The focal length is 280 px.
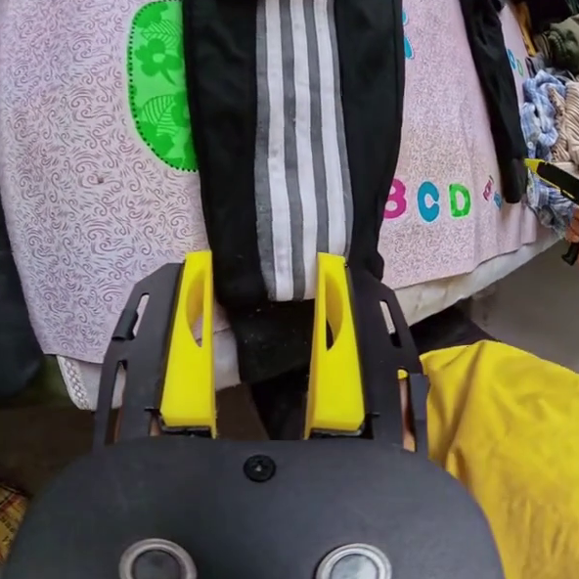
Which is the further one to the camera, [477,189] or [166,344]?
[477,189]

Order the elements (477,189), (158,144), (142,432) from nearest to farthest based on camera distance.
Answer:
(142,432)
(158,144)
(477,189)

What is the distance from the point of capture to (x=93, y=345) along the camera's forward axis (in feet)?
0.448

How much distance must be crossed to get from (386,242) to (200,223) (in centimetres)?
16.3

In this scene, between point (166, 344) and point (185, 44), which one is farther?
point (185, 44)

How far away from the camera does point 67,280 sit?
121 mm

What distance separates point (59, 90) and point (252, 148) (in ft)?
0.391

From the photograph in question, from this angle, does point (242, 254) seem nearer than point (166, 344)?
No

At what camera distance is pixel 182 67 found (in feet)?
0.375

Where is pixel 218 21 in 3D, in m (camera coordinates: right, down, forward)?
(-0.037, -0.160, 0.111)

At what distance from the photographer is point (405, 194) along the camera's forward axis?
9.14 inches

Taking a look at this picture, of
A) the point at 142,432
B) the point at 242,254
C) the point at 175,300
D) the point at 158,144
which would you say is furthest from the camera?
the point at 242,254

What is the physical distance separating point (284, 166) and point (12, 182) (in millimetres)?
167

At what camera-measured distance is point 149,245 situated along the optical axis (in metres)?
0.133

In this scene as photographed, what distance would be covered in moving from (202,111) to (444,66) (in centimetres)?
28.7

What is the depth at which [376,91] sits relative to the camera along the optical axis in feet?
0.574

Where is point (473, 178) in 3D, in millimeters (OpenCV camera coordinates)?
(233, -128, 286)

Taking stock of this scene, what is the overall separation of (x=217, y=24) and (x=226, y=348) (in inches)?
8.32

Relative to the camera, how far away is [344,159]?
0.586 ft

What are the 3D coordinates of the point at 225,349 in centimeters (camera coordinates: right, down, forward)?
(-4.3, 4.2, 18.5)

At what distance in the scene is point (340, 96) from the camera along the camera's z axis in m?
0.166

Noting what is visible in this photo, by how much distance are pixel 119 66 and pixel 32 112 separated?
5.6cm

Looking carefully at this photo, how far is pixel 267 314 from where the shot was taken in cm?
18.5
